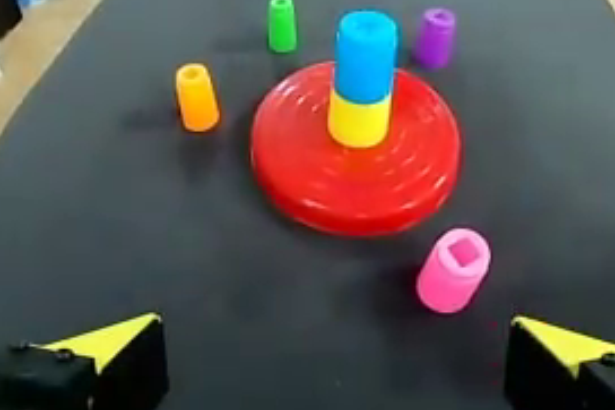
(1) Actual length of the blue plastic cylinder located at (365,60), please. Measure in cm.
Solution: Around 6.2 centimetres, longest side.
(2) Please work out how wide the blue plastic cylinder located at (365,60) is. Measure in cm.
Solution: Around 4.1 centimetres, I'd say.
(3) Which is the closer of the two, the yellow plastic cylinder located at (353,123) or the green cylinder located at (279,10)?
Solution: The yellow plastic cylinder is the nearer one.
